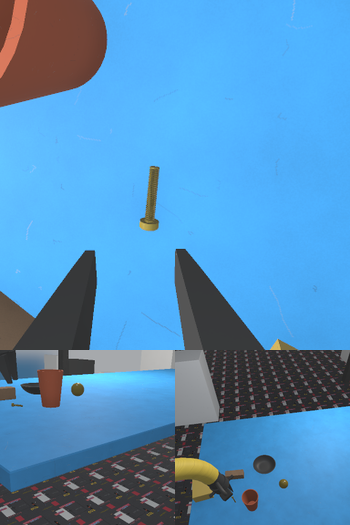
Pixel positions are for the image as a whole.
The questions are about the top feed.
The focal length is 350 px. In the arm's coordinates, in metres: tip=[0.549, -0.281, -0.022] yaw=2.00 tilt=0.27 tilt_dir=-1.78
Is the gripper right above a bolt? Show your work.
Bolt: pixel (150, 201)
Spot straight below the gripper: (162, 205)
Gap right in the picture: about -0.005 m
Gap up in the picture: about 0.004 m
Picture right, in the arm's axes = (cos(yaw), sin(yaw)) = (cos(2.00), sin(2.00)) = (-0.416, 0.909)
Picture up, in the arm's axes = (-sin(yaw), cos(yaw)) = (-0.909, -0.416)
Move = gap right * picture right + gap up * picture up = -0.005 * (-0.416, 0.909) + 0.004 * (-0.909, -0.416) = (-0.002, -0.006) m
New position = tip + move = (0.549, -0.281) + (-0.002, -0.006) = (0.547, -0.287) m
Distance to move = sqrt((-0.002)^2 + (-0.006)^2) = 0.006 m
Lined up (within 0.02 m)? 0.006 < 0.02, so yes
